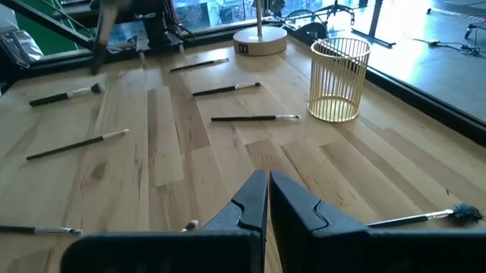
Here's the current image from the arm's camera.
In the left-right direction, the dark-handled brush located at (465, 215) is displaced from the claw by 7.7 in to the right.
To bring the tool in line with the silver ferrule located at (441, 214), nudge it right.
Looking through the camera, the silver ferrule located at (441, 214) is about 9.3 in away.
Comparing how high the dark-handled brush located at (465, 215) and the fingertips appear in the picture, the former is lower.
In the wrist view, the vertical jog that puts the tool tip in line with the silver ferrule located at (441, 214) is 3.8 in down.
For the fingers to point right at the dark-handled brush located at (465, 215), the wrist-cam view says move down.
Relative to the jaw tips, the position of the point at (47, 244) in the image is lower.
